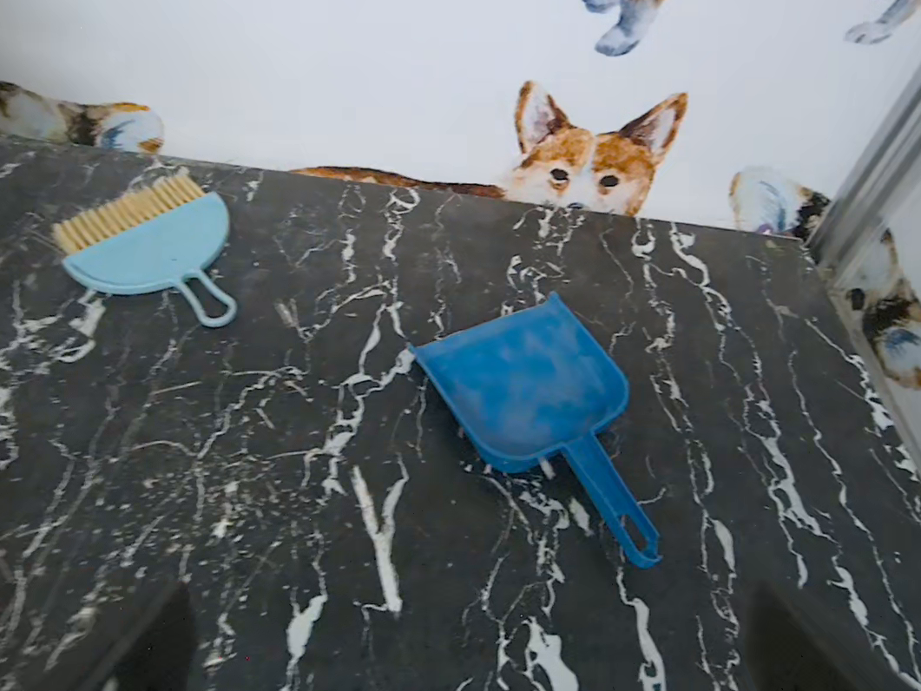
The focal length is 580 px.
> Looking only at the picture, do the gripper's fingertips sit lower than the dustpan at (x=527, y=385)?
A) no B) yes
B)
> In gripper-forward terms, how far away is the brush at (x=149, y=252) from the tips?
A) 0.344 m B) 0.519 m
A)
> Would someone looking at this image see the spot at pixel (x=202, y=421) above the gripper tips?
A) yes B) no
A)
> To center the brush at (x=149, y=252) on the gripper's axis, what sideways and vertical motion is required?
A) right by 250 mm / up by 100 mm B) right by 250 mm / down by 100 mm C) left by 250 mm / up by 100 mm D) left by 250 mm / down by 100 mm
D)
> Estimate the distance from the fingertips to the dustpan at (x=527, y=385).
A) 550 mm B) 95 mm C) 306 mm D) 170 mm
C)
